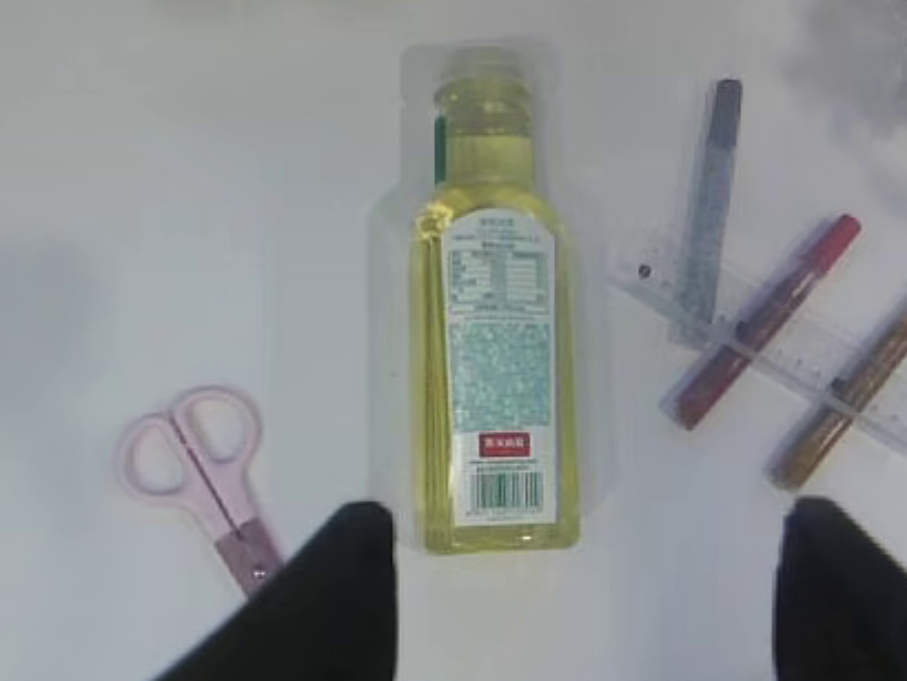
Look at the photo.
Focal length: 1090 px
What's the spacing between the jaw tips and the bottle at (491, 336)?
The gap is 28 cm.
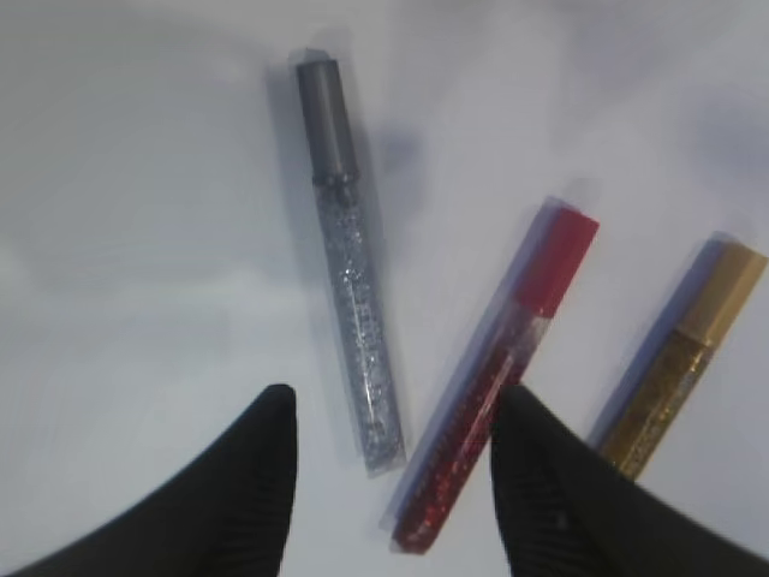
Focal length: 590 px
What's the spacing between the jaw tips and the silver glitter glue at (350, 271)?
The gap is 7 cm.
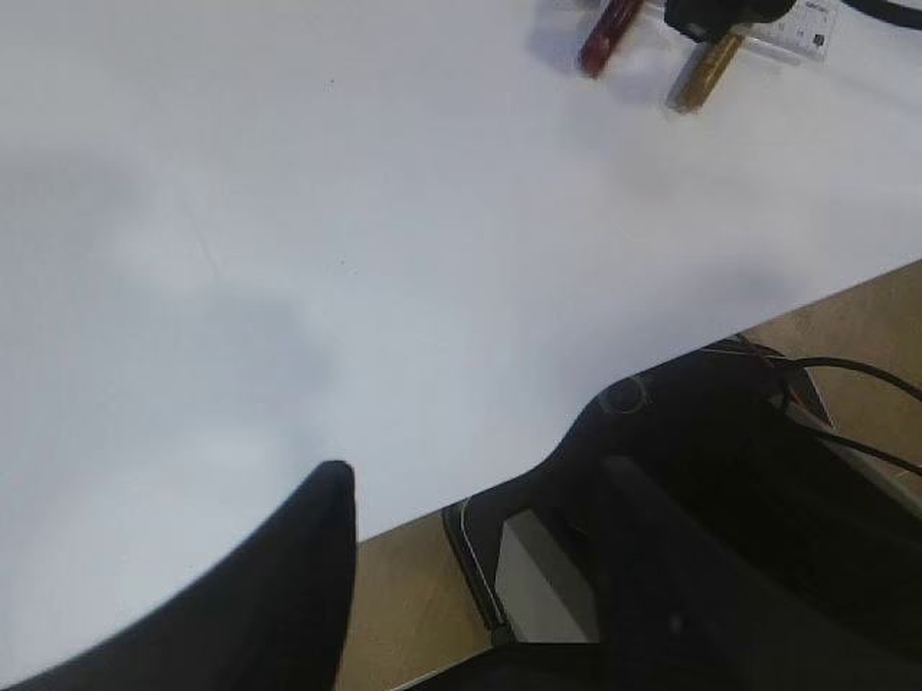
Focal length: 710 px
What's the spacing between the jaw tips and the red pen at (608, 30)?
The gap is 30 cm.
